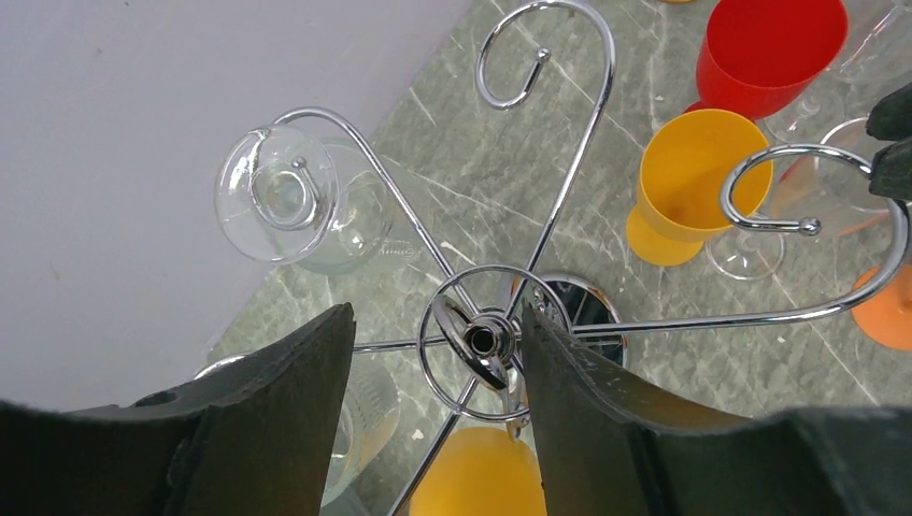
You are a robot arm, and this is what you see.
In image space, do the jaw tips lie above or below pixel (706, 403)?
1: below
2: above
2
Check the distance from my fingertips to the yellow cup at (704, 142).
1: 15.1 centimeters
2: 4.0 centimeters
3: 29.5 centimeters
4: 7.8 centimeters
3
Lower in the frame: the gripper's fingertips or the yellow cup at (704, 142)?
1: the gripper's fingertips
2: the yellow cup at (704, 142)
1
